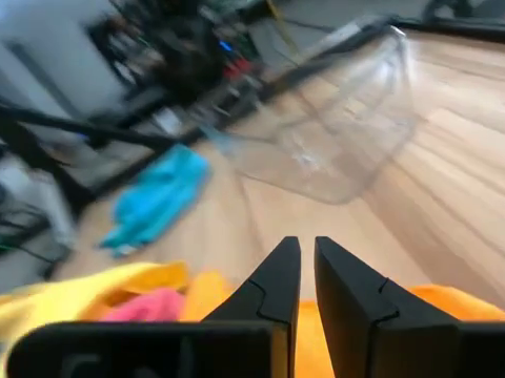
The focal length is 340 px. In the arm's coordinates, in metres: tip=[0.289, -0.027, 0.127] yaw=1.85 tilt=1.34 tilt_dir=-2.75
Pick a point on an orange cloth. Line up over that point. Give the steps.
Orange cloth: pixel (209, 290)
Where the gripper would land: below the image
Offset right in the image ~ -0.123 m
Offset up in the image ~ 0.101 m
Image right, in the arm's axes = (cos(yaw), sin(yaw)) = (cos(1.85), sin(1.85)) = (-0.276, 0.961)
Image up, in the arm's axes = (-sin(yaw), cos(yaw)) = (-0.961, -0.276)
Move = offset right * image right + offset up * image up = -0.123 * (-0.276, 0.961) + 0.101 * (-0.961, -0.276) = (-0.063, -0.146) m
Target = tip + move = (0.289, -0.027) + (-0.063, -0.146) = (0.226, -0.173) m
Length of the move = sqrt((-0.063)**2 + (-0.146)**2) = 0.159 m
Lined up to begin with (within 0.02 m)? 0.159 >= 0.02, so no
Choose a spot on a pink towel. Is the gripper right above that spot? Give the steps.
Pink towel: pixel (156, 306)
Where the gripper would land: below the image
Offset right in the image ~ -0.161 m
Offset up in the image ~ 0.088 m
Image right, in the arm's axes = (cos(yaw), sin(yaw)) = (cos(1.85), sin(1.85)) = (-0.276, 0.961)
Image up, in the arm's axes = (-sin(yaw), cos(yaw)) = (-0.961, -0.276)
Move = offset right * image right + offset up * image up = -0.161 * (-0.276, 0.961) + 0.088 * (-0.961, -0.276) = (-0.040, -0.179) m
Target = tip + move = (0.289, -0.027) + (-0.040, -0.179) = (0.249, -0.206) m
Length of the move = sqrt((-0.040)**2 + (-0.179)**2) = 0.183 m
Lined up (within 0.02 m)? 0.183 >= 0.02, so no
